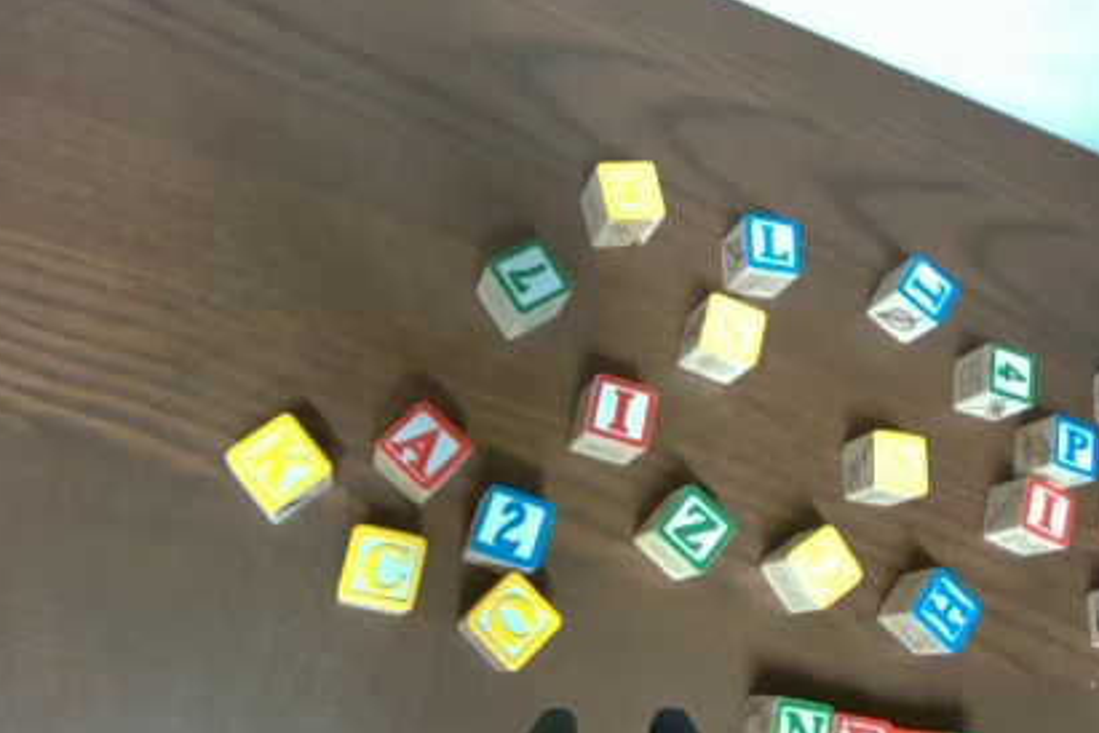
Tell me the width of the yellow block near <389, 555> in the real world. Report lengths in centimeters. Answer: 2.9 cm
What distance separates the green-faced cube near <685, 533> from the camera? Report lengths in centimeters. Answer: 38.7 cm
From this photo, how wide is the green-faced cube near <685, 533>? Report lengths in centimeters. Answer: 3.6 cm
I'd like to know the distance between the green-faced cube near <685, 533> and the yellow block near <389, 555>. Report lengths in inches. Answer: 5.1 in
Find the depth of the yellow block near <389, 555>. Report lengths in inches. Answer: 13.6 in
